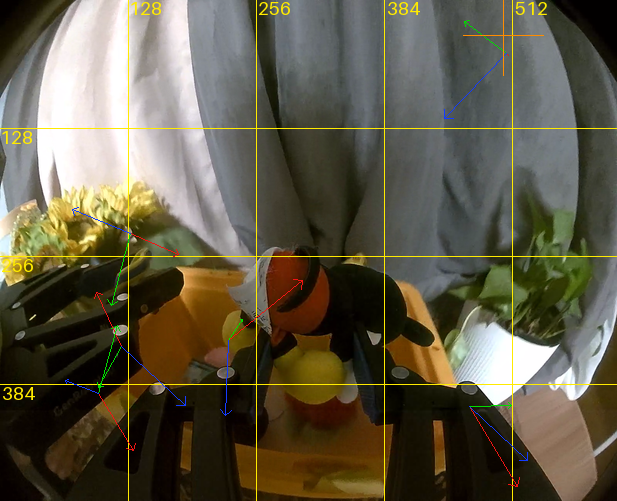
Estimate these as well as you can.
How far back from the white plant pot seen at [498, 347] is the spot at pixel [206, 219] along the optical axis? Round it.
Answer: Seen from the camera, the spot at pixel [206, 219] lies further off than the white plant pot seen at [498, 347] by about 7 inches.
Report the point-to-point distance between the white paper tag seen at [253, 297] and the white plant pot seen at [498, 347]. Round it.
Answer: A straight line from the white paper tag seen at [253, 297] to the white plant pot seen at [498, 347] would be 9 inches long.
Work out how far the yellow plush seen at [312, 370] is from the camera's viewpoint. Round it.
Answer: The camera sees the yellow plush seen at [312, 370] at a depth of 4 inches.
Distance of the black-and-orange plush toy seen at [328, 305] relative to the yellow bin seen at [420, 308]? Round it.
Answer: Going straight from the yellow bin seen at [420, 308] to the black-and-orange plush toy seen at [328, 305] covers 6 inches.
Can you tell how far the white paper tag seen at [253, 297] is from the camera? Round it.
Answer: Seen from the camera, the white paper tag seen at [253, 297] lies at a depth of 4 inches.
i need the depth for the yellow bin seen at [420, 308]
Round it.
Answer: The camera sees the yellow bin seen at [420, 308] at a depth of 8 inches.
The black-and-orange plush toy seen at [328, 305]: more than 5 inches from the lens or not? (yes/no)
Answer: no
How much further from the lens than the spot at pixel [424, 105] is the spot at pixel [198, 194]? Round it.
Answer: The depth of the spot at pixel [198, 194] exceeds that of the spot at pixel [424, 105] by 6 inches.
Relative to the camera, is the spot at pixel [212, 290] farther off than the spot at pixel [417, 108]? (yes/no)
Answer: yes
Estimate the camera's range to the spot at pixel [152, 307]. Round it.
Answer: The camera is separated from the spot at pixel [152, 307] by 4 inches.
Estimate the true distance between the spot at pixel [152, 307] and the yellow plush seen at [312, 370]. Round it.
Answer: The direct distance between the spot at pixel [152, 307] and the yellow plush seen at [312, 370] works out to 4 inches.
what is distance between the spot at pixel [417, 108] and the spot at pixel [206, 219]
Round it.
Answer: The spot at pixel [206, 219] lies at a distance from the spot at pixel [417, 108] of about 13 inches.
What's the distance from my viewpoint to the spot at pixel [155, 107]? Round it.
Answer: From the look of it, the spot at pixel [155, 107] is 9 inches from the camera.
